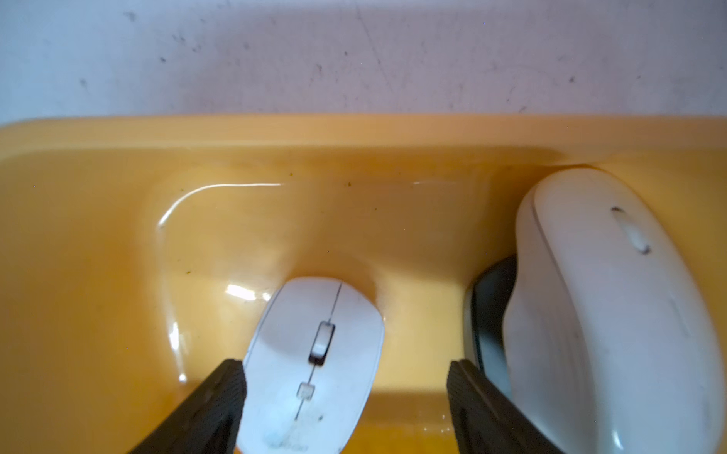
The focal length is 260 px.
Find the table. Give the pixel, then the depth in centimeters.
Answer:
(354, 56), 10.8 centimeters

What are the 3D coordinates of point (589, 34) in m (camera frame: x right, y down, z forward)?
(0.094, -0.075, 0.112)

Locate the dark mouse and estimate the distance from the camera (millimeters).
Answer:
[488, 317], 116 millimeters

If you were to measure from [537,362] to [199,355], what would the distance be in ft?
0.510

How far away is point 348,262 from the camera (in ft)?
0.416

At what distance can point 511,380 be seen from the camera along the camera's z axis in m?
0.101

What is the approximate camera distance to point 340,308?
0.112m

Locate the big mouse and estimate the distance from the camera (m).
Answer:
(594, 317), 0.080 m

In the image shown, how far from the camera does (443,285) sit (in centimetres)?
13.2

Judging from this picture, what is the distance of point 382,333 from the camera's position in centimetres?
11.7

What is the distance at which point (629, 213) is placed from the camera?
0.089m

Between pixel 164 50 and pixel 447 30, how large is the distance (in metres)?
0.116

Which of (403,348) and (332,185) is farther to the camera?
(403,348)

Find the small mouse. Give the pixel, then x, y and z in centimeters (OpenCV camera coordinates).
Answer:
(315,358), at (-2.1, 5.2, 10.9)

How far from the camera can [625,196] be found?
0.301 feet

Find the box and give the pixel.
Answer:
[354, 130]

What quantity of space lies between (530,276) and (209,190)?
135mm

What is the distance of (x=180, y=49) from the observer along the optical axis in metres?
0.103

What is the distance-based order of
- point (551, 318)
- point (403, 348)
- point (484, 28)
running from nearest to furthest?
point (551, 318) < point (484, 28) < point (403, 348)

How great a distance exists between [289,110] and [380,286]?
8.7 cm

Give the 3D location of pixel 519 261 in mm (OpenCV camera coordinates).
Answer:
(60, 12, 101)

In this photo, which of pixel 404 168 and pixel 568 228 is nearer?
pixel 568 228
